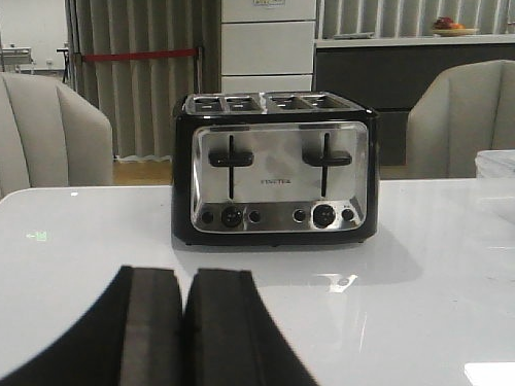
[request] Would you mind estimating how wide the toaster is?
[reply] roughly 249 millimetres
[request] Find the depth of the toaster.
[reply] roughly 623 millimetres
